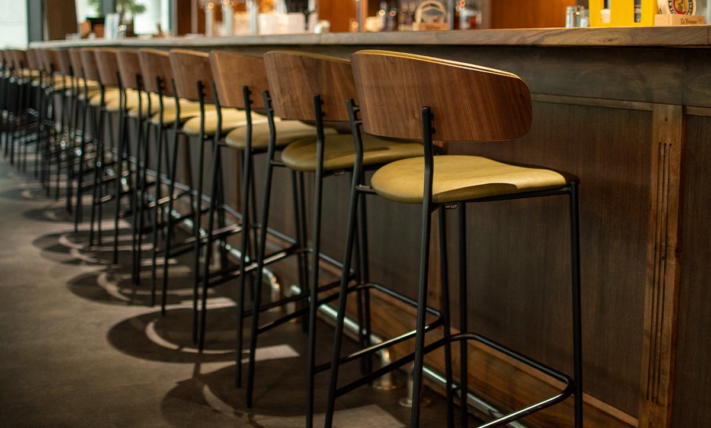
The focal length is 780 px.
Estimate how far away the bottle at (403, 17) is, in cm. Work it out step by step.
Edges: (405, 0), (404, 30)
Physical size ≈ 16.8 cm
Size in the image = sqrt((405 - 404)^2 + (30 - 0)^2) = 30 px
Distance = focal length * physical size / size in the image = 780 * 16.8 / 30 = 436.8 cm
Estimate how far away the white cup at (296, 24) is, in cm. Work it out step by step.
Edges: (286, 23), (305, 23)
Physical size ≈ 10.0 cm
Size in the image = 305 - 286 = 19 px
Distance = focal length * physical size / size in the image = 780 * 10.0 / 19 = 410.5 cm
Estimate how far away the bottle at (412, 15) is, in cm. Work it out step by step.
Edges: (411, 0), (411, 30)
Physical size ≈ 16.1 cm
Size in the image = 30 - 0 = 30 px
Distance = focal length * physical size / size in the image = 780 * 16.1 / 30 = 418.6 cm
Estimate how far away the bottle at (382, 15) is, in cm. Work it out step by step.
Edges: (382, 0), (381, 31)
Physical size ≈ 16.5 cm
Size in the image = sqrt((382 - 381)^2 + (31 - 0)^2) = 31 px
Distance = focal length * physical size / size in the image = 780 * 16.5 / 31 = 415.2 cm
